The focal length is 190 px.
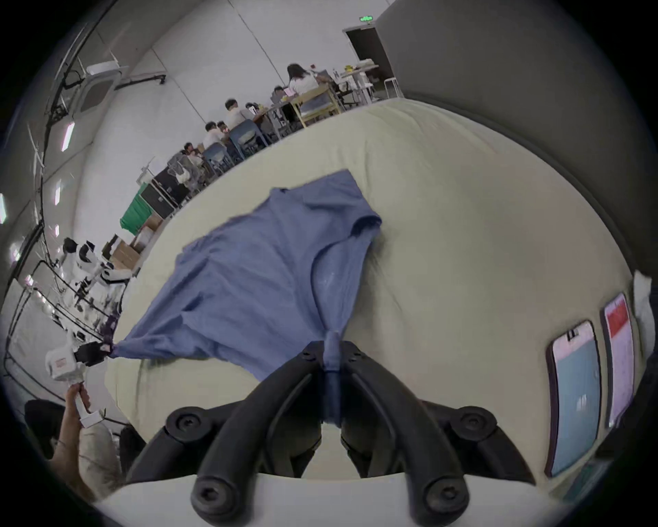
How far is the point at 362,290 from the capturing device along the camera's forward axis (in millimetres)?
237

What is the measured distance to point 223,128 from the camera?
8.649 ft

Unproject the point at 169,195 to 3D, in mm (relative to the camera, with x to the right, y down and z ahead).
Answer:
(-4232, -1832, 3847)

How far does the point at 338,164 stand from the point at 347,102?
14.191ft

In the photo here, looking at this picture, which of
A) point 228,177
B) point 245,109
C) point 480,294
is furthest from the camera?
point 245,109

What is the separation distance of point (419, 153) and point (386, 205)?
0.638 feet

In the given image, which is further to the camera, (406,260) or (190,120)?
(190,120)

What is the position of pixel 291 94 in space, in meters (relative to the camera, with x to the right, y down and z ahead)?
(-0.606, -2.741, 2.335)

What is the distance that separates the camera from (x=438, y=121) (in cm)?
43.3

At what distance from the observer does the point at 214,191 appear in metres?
0.981

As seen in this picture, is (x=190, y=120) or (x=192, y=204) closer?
(x=192, y=204)

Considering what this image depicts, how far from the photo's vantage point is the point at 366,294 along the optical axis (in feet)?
0.753

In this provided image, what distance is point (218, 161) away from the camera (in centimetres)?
285.6

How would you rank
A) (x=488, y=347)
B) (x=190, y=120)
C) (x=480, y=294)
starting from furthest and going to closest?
(x=190, y=120), (x=480, y=294), (x=488, y=347)

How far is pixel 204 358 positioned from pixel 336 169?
49.8 cm

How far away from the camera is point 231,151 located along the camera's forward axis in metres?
2.856

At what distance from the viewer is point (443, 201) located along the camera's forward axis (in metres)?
0.261

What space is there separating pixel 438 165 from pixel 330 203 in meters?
0.235

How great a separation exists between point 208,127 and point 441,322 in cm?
415.2

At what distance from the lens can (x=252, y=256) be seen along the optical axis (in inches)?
12.45

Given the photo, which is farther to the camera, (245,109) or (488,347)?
(245,109)

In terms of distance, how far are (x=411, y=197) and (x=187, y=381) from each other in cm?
51.1

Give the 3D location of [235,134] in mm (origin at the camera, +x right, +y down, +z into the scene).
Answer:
(-1404, -1958, 2323)
